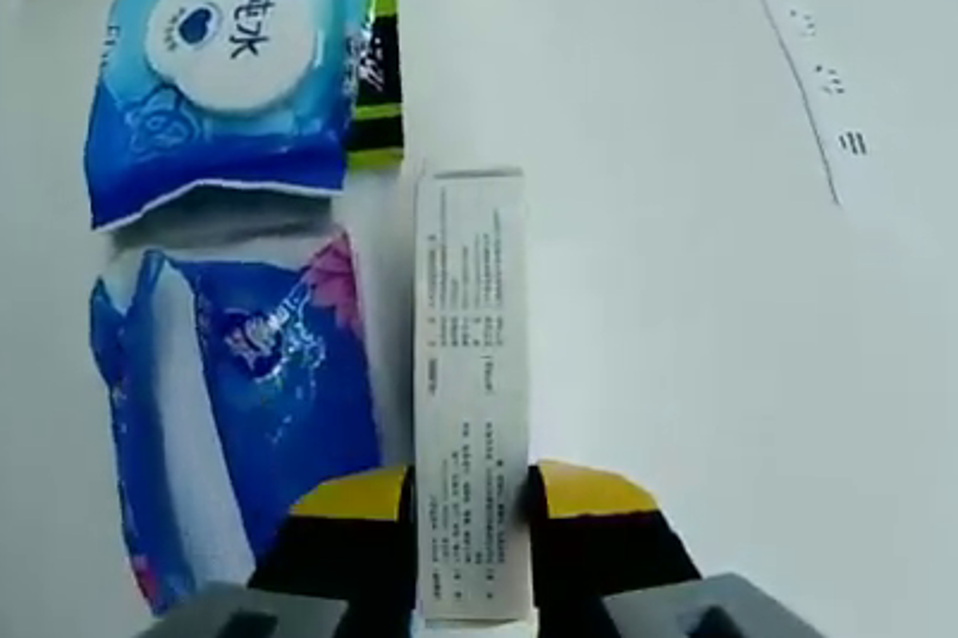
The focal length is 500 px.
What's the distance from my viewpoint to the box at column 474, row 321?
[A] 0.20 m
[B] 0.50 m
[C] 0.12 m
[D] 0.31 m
[C]
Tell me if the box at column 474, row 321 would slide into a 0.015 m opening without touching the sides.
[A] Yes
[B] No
[B]
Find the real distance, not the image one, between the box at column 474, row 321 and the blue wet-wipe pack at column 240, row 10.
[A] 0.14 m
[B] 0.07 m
[A]
